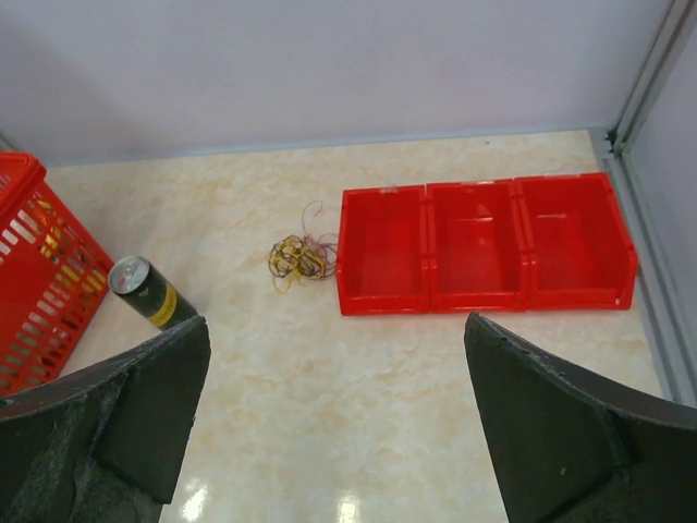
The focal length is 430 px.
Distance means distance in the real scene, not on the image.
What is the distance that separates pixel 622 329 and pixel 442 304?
0.23 meters

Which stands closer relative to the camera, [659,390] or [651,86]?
[659,390]

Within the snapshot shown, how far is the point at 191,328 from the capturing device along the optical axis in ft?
0.42

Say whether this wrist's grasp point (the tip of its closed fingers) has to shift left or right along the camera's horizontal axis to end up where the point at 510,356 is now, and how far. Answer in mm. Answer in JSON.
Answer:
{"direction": "right", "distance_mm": 45}

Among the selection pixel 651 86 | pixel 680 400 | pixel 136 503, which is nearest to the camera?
pixel 136 503

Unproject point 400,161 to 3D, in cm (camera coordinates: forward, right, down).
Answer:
(75.1, 9.1, -18.2)

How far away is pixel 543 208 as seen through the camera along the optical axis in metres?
0.62

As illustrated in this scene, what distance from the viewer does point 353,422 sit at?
532 millimetres

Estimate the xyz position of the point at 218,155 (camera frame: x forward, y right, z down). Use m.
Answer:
(0.844, -0.258, -0.218)

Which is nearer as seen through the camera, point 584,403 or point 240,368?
point 584,403

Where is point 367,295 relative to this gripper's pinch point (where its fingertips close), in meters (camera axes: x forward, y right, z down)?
(0.420, 0.029, 0.021)

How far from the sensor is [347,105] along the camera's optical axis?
0.74 metres

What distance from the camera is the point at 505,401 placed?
113 millimetres

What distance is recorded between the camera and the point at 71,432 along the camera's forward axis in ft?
0.24

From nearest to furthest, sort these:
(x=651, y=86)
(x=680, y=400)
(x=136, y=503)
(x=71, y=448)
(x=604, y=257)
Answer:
(x=71, y=448) → (x=136, y=503) → (x=680, y=400) → (x=604, y=257) → (x=651, y=86)

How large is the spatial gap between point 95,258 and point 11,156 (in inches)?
7.16

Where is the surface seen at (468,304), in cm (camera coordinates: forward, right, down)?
(55.2, 15.6, 5.1)

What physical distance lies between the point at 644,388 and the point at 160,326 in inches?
24.37

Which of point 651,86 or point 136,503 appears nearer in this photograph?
point 136,503

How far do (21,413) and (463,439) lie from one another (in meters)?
0.51

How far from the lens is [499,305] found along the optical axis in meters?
0.55

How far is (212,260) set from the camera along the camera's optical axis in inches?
27.79

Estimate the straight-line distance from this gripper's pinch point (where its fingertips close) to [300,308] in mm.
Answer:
488

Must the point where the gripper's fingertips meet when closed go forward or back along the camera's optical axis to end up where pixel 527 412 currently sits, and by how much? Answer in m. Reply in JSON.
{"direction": "back", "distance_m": 0.049}

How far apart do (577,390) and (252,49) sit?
0.72 m

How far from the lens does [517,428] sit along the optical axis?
105 mm

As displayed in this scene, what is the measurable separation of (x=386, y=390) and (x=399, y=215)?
0.26 metres
